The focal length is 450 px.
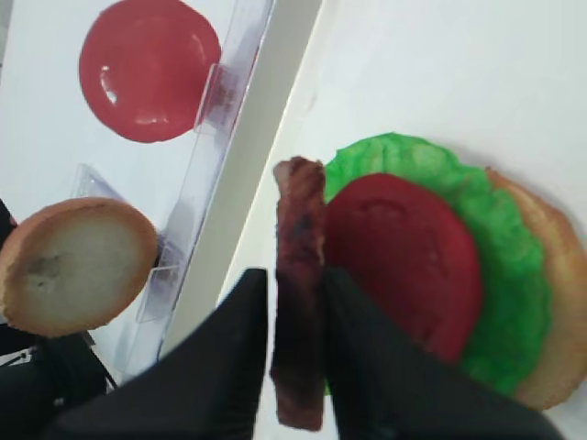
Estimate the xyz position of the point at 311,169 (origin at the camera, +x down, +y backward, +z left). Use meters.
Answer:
(-0.010, -0.123, -0.004)

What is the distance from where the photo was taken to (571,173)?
0.517 feet

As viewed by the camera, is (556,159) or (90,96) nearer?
(556,159)

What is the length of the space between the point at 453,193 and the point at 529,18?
7.2cm

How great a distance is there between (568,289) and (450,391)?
0.326 feet

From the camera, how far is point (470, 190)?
15.7 centimetres

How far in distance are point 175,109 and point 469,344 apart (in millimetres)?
197

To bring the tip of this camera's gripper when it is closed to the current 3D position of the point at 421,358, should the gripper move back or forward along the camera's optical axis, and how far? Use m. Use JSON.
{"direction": "back", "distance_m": 0.047}

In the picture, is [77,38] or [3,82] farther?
[3,82]

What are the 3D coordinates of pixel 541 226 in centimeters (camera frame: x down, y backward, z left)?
(0.7, -14.6, -7.9)

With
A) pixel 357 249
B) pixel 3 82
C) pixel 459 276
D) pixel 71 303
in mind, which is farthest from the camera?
pixel 3 82

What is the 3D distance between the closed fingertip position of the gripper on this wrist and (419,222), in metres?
0.061

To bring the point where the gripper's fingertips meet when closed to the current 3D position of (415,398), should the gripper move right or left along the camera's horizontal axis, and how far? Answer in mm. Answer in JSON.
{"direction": "right", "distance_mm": 17}

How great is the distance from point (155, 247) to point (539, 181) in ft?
0.800

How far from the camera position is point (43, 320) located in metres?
0.275

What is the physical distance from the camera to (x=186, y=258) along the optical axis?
0.302 metres

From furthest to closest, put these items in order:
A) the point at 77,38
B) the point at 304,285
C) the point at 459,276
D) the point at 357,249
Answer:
1. the point at 77,38
2. the point at 357,249
3. the point at 459,276
4. the point at 304,285

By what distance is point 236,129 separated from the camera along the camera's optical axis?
24.4 centimetres

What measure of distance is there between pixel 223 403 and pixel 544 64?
0.164 metres

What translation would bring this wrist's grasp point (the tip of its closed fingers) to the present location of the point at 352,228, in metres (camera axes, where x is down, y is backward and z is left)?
(-0.016, -0.054, -0.023)

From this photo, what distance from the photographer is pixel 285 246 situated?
113 millimetres

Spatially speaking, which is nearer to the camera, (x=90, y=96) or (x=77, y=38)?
(x=90, y=96)

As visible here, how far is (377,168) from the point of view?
185 millimetres

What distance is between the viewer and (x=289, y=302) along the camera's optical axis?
11.0 centimetres

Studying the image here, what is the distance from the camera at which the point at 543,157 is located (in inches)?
6.43

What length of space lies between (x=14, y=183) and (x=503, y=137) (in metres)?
0.546

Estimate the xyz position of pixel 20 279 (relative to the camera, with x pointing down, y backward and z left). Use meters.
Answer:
(0.042, -0.256, 0.156)
